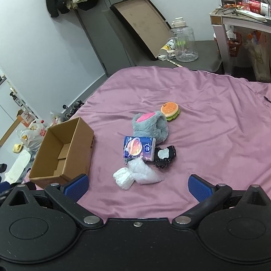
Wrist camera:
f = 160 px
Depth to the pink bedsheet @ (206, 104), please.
About 42.1 centimetres

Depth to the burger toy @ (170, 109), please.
About 43.3 centimetres

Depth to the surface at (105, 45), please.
About 142.1 centimetres

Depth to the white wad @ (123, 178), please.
About 33.7 centimetres

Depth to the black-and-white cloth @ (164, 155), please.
About 34.3 centimetres

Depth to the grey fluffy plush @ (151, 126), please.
About 36.0 centimetres

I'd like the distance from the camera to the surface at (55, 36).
About 115.5 centimetres

